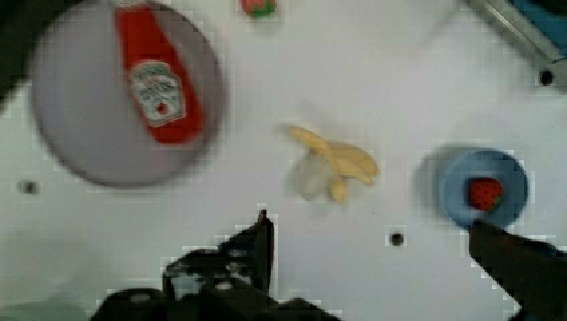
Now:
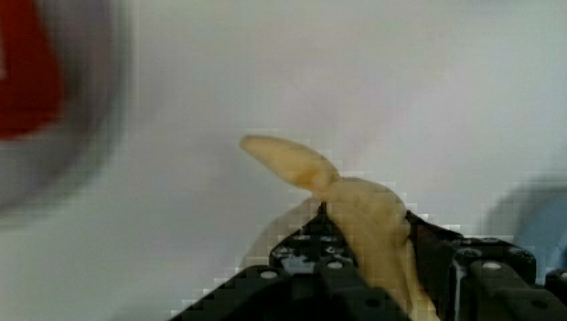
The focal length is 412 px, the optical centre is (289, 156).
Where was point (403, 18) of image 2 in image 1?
[318, 94]
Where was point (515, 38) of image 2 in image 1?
[371, 100]
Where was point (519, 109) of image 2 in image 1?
[375, 133]
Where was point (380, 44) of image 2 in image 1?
[309, 108]
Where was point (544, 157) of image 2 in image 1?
[389, 155]
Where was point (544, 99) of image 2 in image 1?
[387, 128]
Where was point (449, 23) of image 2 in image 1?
[341, 95]
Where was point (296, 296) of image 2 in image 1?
on the gripper
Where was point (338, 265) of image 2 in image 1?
on the gripper
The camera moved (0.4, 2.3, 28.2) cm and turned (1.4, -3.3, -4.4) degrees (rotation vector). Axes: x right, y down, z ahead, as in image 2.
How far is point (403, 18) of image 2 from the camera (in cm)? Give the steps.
Same point in image 1: (318, 94)
Lens distortion: small
With the camera's turn undone = (318, 94) rotated by (-1.4, 3.3, 4.4) degrees = (346, 107)
Shift in y = 107 − 18 = 89 px
Pixels from centre = 107 − 156 = -49 px
Depth = (focal length × move down − pixels from centre × move ahead) ÷ shift = (412 × 2.3 − (-49) × 28.2) ÷ 89 = (947.6 − (-1381.8)) ÷ 89 = 2329.4 ÷ 89 = 26.2 cm
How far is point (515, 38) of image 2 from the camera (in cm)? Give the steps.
Same point in image 1: (371, 100)
Lens distortion: small
With the camera's turn undone = (371, 100) rotated by (-1.4, 3.3, 4.4) degrees = (399, 117)
Shift in x = 399 − 515 = -116 px
Pixels from centre = 399 − 289 = 110 px
Depth = (focal length × move right − pixels from centre × move ahead) ÷ shift = (412 × 0.4 − 110 × 28.2) ÷ (-116) = (164.8 − 3102) ÷ (-116) = -2937.2 ÷ (-116) = 25.3 cm
